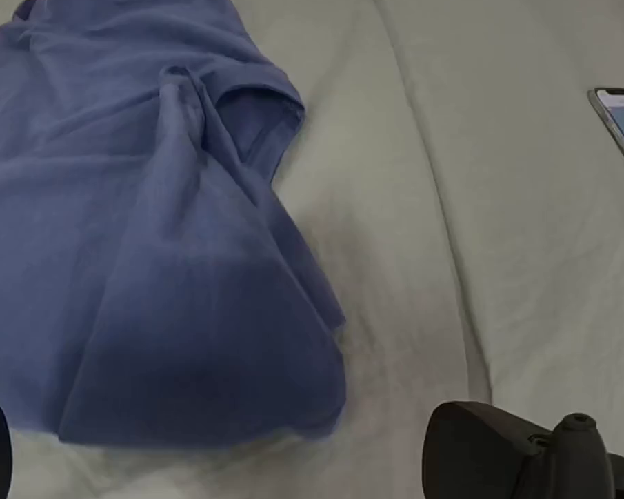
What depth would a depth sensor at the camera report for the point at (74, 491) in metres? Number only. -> 0.113
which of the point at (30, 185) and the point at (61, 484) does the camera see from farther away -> point at (30, 185)
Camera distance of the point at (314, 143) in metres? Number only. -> 0.194
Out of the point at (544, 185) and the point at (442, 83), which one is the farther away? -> point at (442, 83)
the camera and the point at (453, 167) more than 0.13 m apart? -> Yes
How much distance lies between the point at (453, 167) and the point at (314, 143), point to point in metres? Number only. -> 0.071
